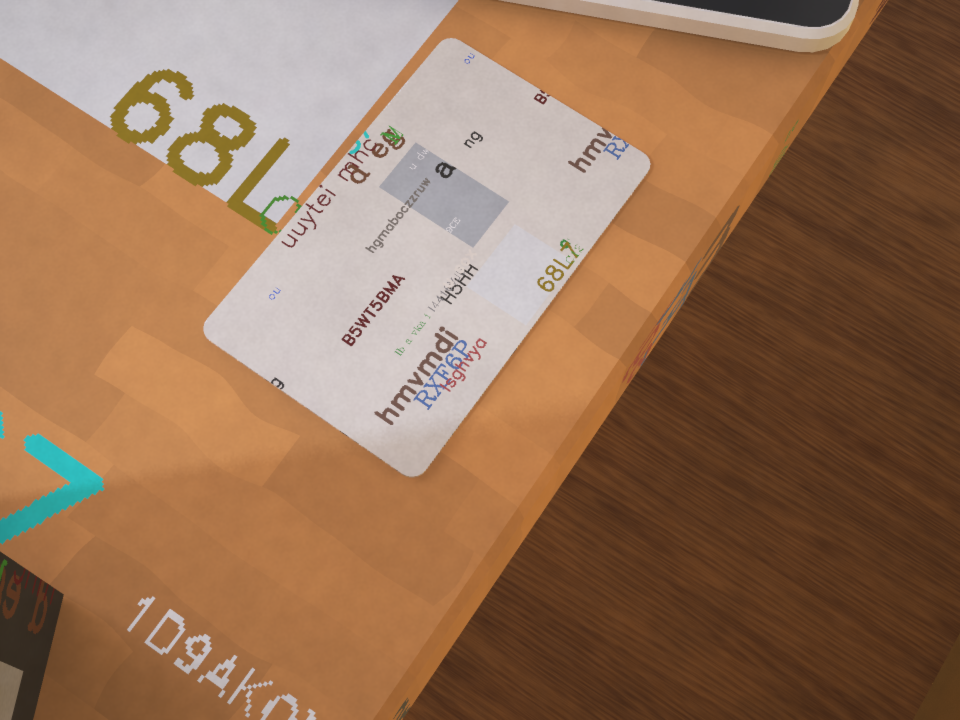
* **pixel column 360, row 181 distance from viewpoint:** 279 mm.
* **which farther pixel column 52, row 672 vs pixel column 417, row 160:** Pixel column 417, row 160.
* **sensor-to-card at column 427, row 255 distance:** 274 mm.
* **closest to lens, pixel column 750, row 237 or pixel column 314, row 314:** Pixel column 314, row 314.
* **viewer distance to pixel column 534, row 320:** 269 mm.
